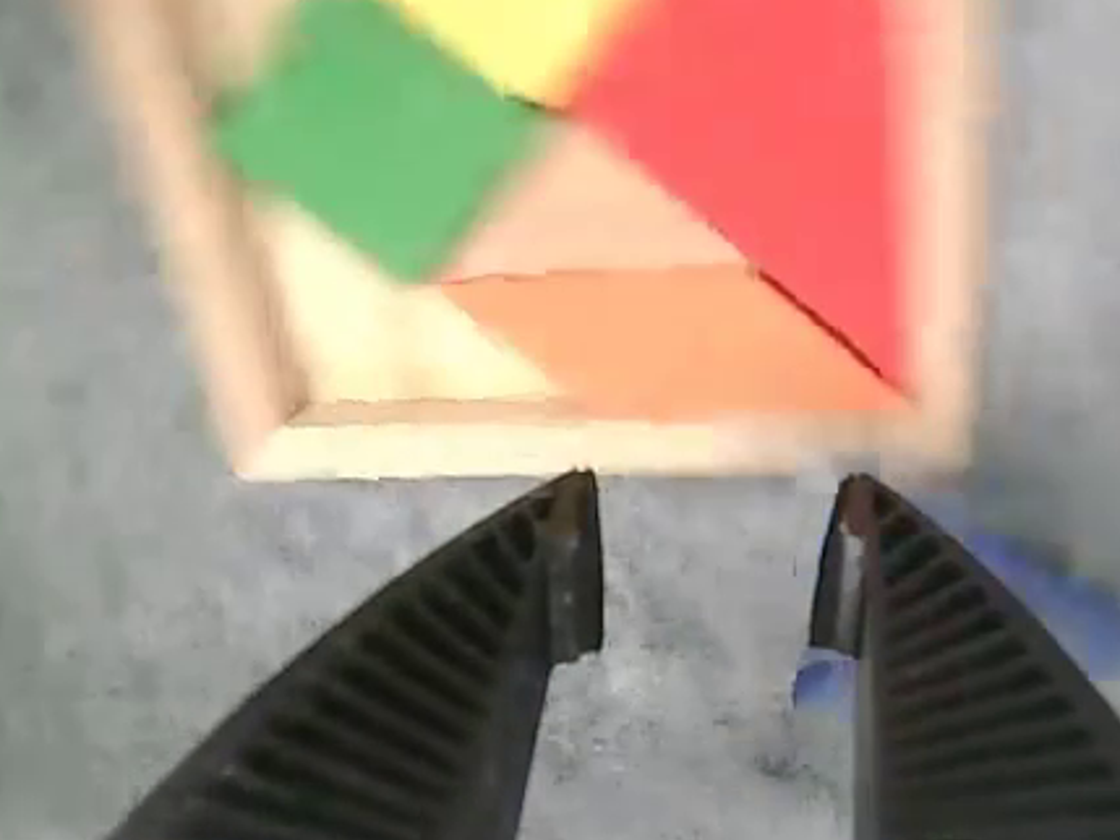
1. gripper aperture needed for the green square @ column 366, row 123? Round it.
3 cm
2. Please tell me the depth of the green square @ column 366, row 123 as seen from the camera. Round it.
17 cm
